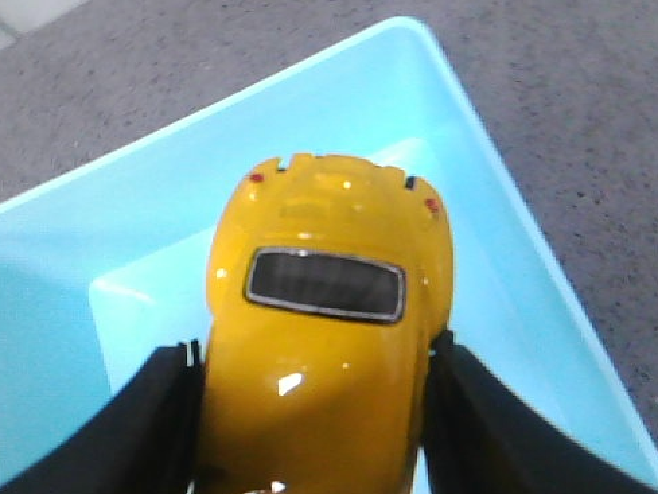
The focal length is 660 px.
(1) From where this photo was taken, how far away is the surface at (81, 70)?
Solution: Around 43.6 centimeters.
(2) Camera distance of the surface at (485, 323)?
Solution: Around 33.7 centimeters.
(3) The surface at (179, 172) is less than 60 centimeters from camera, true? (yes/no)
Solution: Yes.
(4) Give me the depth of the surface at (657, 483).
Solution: Around 22.2 centimeters.
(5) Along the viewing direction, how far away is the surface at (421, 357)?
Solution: Around 11.3 centimeters.
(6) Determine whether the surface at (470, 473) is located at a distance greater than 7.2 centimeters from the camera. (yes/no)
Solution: Yes.
